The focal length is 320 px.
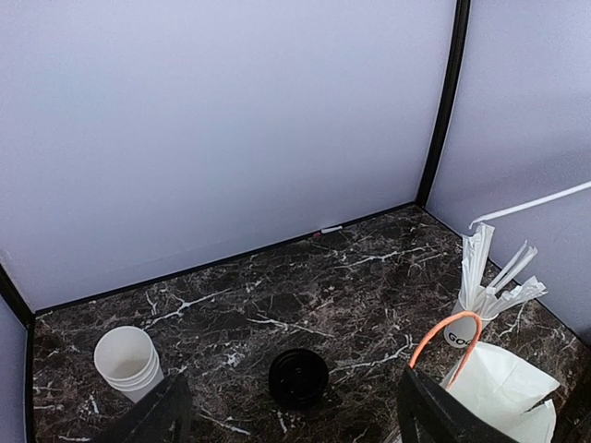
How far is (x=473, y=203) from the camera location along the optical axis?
0.849 m

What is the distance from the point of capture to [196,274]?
0.685 meters

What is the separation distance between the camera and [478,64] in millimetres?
695

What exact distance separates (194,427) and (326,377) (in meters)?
0.223

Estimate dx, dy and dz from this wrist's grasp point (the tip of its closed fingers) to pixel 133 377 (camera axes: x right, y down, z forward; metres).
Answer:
(-0.199, 0.143, 0.246)

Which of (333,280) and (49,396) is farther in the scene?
(333,280)

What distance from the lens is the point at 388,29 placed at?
61.7 centimetres

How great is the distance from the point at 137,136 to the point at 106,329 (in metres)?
0.381

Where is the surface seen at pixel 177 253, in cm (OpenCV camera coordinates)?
(-24.8, 6.9, 68.5)

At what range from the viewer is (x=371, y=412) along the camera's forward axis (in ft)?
1.446

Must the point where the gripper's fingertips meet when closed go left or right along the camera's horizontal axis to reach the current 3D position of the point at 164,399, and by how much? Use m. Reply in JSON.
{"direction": "left", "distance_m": 0.036}

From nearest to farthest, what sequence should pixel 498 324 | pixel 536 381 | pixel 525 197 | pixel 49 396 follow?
1. pixel 536 381
2. pixel 49 396
3. pixel 498 324
4. pixel 525 197

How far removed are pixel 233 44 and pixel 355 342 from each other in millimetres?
589

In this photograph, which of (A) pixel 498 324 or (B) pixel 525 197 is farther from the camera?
(B) pixel 525 197

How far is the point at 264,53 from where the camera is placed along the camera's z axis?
1.756 ft

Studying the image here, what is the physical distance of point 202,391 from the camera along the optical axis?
0.462 metres

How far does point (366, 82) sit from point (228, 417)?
2.407 ft

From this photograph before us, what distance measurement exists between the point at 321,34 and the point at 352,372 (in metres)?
0.646

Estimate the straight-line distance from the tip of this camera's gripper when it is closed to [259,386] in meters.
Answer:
0.446

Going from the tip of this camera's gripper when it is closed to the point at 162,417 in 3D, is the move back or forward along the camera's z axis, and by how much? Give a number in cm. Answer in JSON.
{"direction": "back", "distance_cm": 2.7}

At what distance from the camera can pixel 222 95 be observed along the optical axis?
0.545 m

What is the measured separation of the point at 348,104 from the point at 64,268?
0.732m

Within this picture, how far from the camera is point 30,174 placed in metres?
0.435

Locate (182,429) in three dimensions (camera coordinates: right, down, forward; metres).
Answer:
(-0.032, 0.063, 0.079)

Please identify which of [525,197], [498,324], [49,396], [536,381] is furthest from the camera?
[525,197]

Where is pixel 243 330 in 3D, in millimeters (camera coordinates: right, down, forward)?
(-84, 204, 571)

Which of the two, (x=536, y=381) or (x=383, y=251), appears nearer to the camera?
(x=536, y=381)
